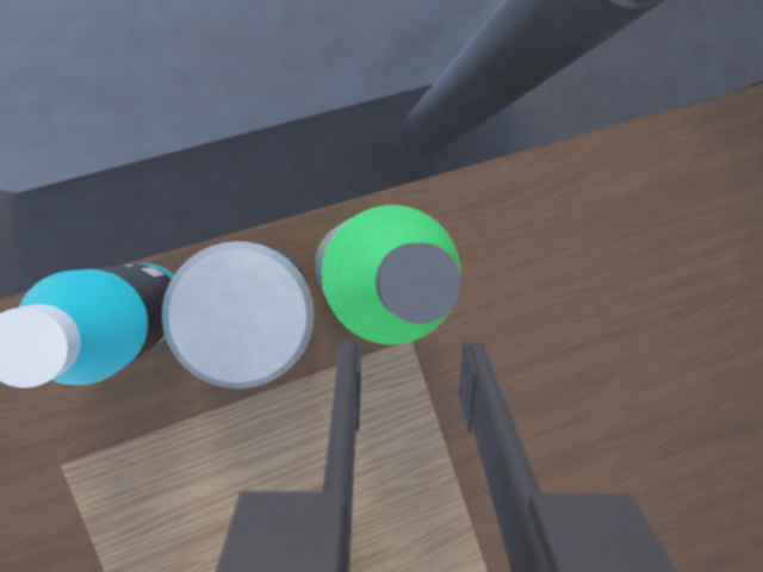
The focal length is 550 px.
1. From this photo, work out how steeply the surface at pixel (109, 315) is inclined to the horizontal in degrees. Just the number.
67
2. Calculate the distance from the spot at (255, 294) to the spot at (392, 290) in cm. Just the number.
9.9
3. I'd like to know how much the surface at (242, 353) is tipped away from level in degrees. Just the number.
0
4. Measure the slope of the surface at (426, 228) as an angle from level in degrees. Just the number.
63
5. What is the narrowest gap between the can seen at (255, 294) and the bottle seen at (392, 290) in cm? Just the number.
0.7
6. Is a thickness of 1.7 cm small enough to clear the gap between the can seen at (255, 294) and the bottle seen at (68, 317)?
no
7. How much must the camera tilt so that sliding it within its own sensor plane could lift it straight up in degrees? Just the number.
81
